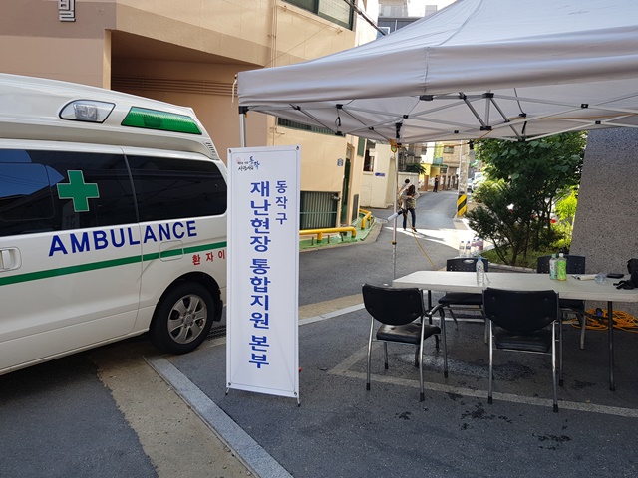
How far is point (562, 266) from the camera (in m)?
3.71
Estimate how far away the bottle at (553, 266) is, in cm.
380.4
